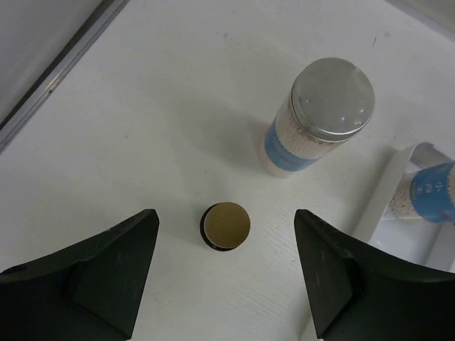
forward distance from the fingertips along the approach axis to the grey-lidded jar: 85 mm
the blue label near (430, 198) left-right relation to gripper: right
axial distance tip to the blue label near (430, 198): 84 mm
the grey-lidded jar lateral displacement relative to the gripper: right by 69 mm
